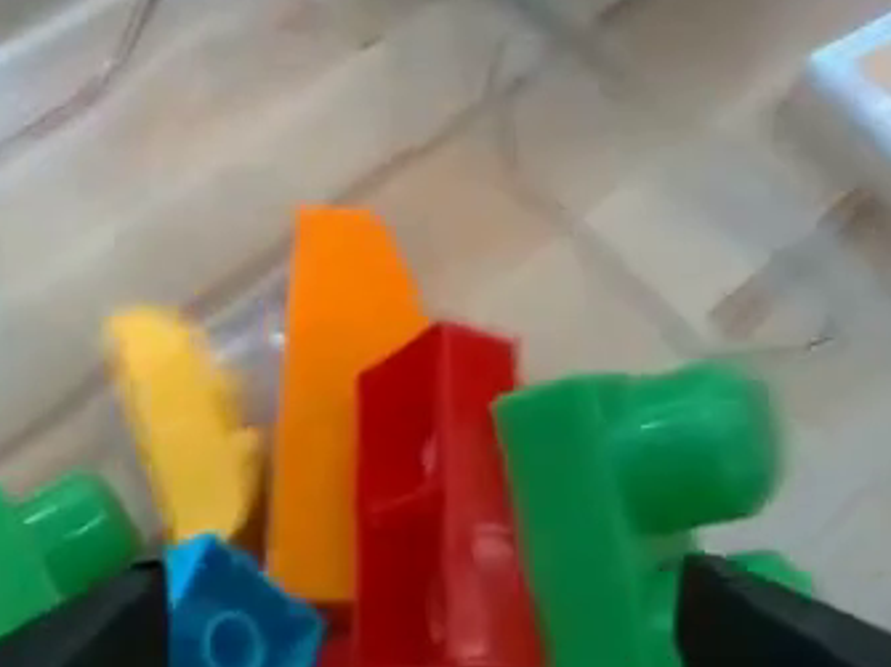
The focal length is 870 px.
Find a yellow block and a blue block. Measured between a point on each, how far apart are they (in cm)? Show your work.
Yellow block: pixel (198, 445), depth ≈ 18.5 cm
Blue block: pixel (246, 631), depth ≈ 15.6 cm
Difference across the image ≈ 3.6 cm
Depth difference = 18.5 − 15.6 = 2.9 cm
Straight-line distance = √(difference across the image² + depth difference²) = √(3.6² + 2.9²) = 4.6 cm
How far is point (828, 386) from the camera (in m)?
0.23
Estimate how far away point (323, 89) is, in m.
0.26
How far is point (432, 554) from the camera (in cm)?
15.8
